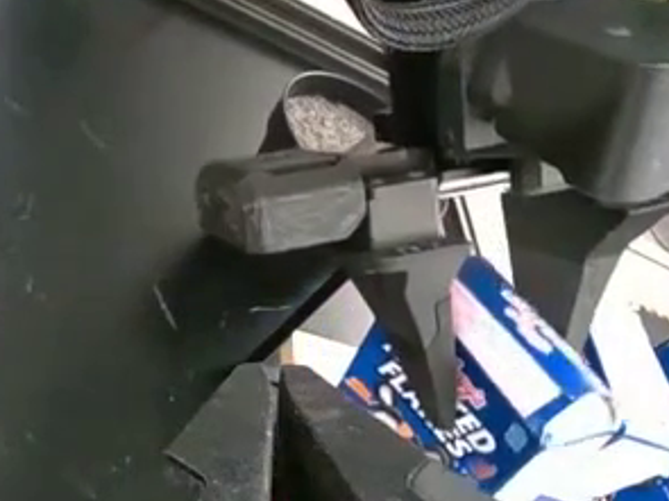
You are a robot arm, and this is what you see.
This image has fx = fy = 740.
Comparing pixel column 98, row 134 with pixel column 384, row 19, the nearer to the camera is pixel column 384, row 19.
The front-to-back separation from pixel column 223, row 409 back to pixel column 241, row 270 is 38 cm.
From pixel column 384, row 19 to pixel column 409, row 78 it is 2 cm.
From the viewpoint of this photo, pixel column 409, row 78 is 23 cm away.
